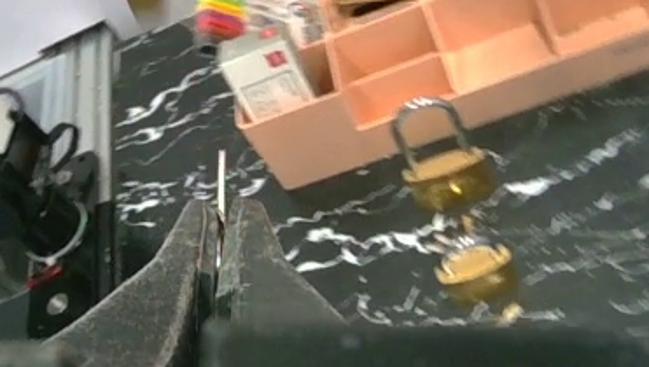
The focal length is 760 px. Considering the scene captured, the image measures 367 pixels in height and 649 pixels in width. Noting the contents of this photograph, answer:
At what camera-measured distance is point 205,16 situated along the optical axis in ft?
2.051

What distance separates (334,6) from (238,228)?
24.26 inches

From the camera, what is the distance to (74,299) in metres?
0.661

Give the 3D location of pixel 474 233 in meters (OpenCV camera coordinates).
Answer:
(0.107, 0.035, 0.561)

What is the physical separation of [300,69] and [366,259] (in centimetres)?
15.2

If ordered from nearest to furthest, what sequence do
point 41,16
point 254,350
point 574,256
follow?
point 254,350, point 574,256, point 41,16

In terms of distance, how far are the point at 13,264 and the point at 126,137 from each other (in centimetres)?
16.8

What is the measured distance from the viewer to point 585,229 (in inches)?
20.97

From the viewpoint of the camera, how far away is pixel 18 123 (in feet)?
2.026

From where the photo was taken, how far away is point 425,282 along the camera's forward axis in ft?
1.819

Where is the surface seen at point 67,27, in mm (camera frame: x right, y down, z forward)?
(-314, -191, 893)

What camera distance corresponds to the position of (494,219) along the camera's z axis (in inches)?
22.12

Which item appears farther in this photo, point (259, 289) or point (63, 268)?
point (63, 268)

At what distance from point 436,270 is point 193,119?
0.308 m

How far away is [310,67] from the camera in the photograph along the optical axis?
611 millimetres

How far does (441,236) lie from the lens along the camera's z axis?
1.871ft

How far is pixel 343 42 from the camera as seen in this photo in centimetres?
60.2

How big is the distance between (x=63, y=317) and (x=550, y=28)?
467mm

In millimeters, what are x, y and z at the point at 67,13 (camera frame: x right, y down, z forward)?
(-310, -205, 878)

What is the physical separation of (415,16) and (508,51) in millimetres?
83

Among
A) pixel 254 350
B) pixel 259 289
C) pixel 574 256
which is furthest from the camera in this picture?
pixel 574 256

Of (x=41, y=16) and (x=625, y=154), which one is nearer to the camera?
(x=625, y=154)

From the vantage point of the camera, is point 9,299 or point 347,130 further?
point 9,299
